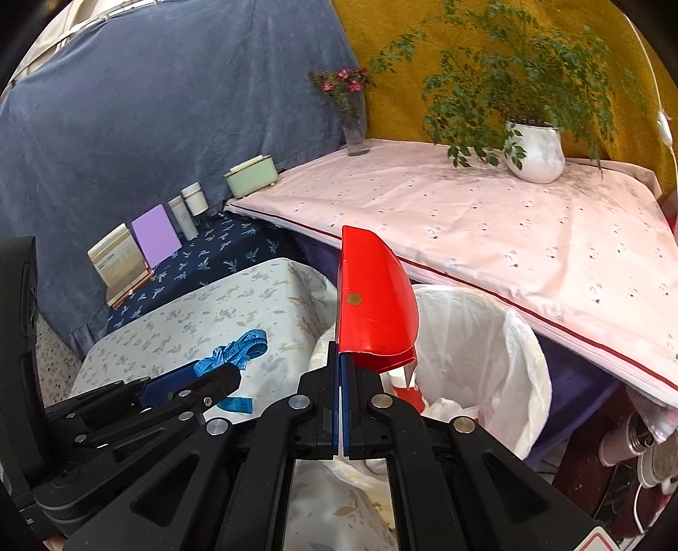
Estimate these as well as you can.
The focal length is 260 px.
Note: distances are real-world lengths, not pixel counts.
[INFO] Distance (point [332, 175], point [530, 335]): 74.7 cm
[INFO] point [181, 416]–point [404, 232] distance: 35.6 cm
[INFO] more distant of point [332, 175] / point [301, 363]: point [332, 175]
